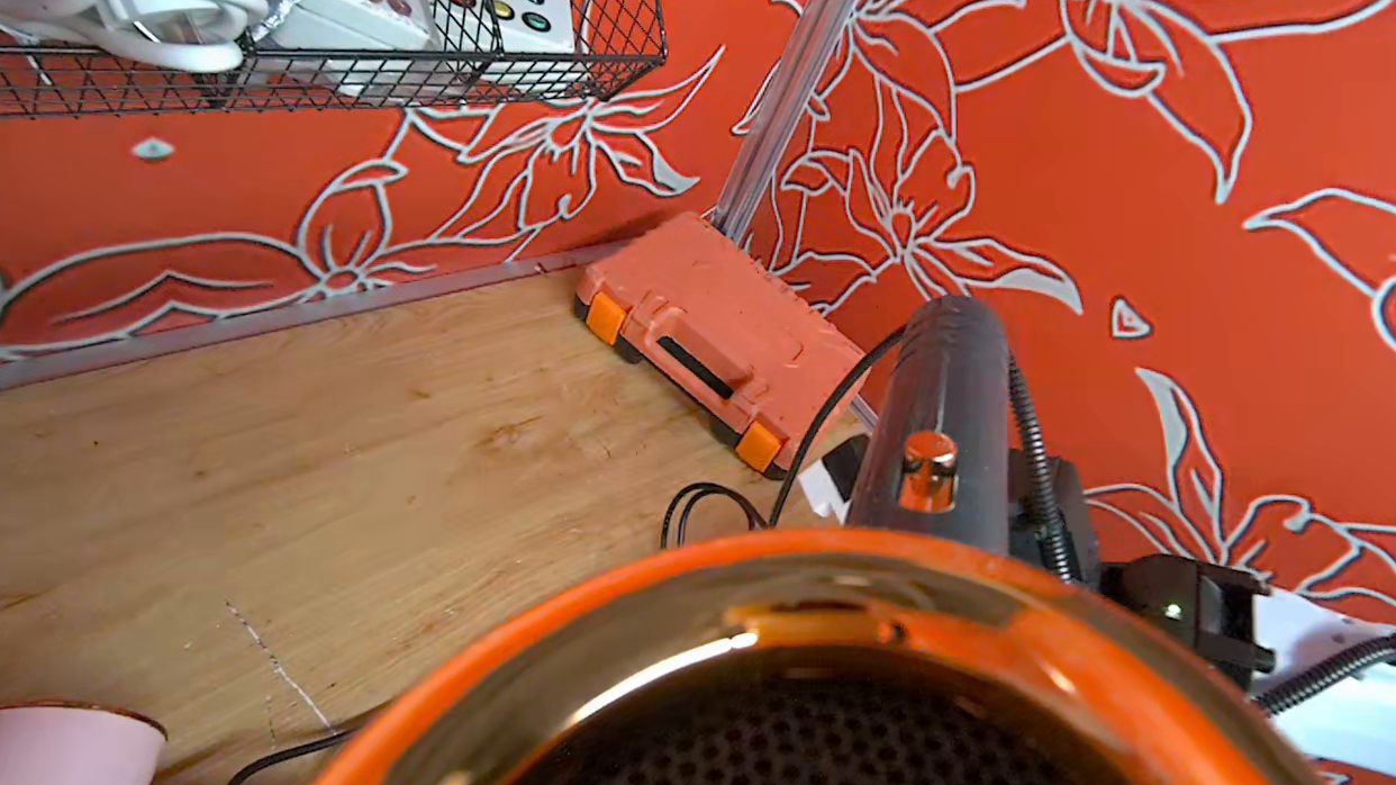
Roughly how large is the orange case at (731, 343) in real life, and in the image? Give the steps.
Actual span ≈ 24.4 cm
Edges: (621, 249), (814, 414)
Span in pixels = √((814 - 621)² + (414 - 249)²) = 254 px
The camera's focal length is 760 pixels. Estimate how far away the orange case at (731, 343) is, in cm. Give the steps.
Depth = focal length × actual span / span in pixels = 760 × 24.4 / 254 = 73.0 cm
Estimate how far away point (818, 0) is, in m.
0.805
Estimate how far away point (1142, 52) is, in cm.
65.6
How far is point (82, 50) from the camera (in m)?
0.291
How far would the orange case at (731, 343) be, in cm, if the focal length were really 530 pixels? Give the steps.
Depth = focal length × actual span / span in pixels = 530 × 24.4 / 254 = 50.9 cm
